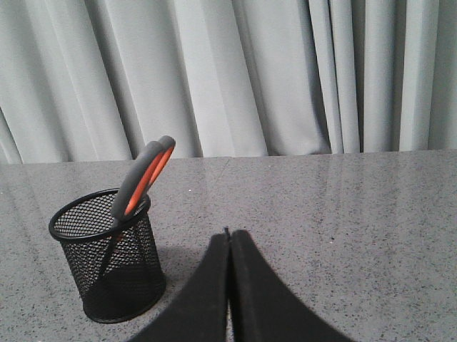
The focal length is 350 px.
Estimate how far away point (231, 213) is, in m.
0.477
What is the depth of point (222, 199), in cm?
51.8
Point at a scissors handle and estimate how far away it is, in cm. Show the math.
Pixel: (153, 158)
Edges: (116, 219), (166, 136)
Size in the image = √((166 - 116)² + (219 - 136)²) = 97 px
True size ≈ 7.6 cm
Depth = focal length × true size / size in the image = 350 × 7.6 / 97 = 27.4 cm
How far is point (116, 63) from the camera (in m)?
0.678
